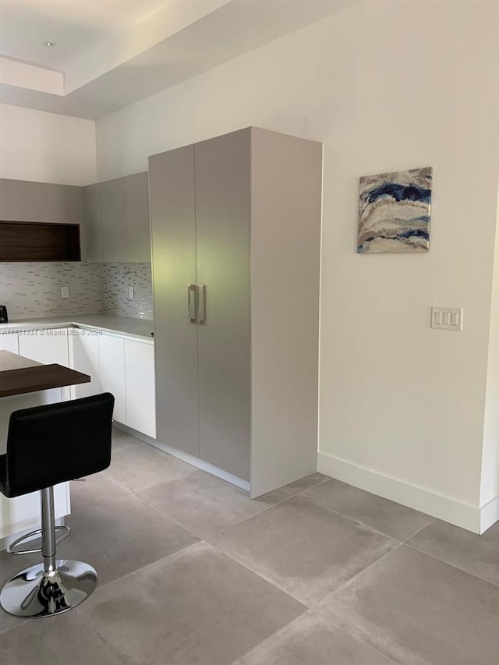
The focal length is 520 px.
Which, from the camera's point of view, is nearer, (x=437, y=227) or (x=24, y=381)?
(x=24, y=381)

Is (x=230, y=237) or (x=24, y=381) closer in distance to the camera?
(x=24, y=381)

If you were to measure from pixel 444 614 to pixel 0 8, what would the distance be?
4144 mm

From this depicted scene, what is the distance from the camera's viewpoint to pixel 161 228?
3.49 metres

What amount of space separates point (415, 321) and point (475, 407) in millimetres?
541

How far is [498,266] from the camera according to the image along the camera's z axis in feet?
8.20

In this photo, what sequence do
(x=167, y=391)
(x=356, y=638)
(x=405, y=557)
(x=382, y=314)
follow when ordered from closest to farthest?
(x=356, y=638), (x=405, y=557), (x=382, y=314), (x=167, y=391)

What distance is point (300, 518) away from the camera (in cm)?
283

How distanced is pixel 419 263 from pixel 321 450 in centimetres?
140

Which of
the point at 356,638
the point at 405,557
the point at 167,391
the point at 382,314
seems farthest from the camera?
the point at 167,391

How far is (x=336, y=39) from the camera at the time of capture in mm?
3020

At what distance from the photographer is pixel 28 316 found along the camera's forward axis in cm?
493

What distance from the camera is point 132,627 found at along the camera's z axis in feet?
6.57

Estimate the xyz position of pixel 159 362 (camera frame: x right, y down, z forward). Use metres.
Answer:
(-0.64, 0.21, 3.66)

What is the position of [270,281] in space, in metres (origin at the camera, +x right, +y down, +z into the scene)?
(0.12, -0.30, 2.99)

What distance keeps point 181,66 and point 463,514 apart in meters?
3.49

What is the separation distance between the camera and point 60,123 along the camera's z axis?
195 inches

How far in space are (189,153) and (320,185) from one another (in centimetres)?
84

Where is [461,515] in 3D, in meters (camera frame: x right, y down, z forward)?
(1.12, 0.97, 2.72)

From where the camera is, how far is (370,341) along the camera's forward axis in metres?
3.06

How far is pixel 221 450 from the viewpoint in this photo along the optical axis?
324 centimetres

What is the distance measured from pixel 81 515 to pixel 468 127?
2.89 m

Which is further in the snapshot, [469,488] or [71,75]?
[71,75]
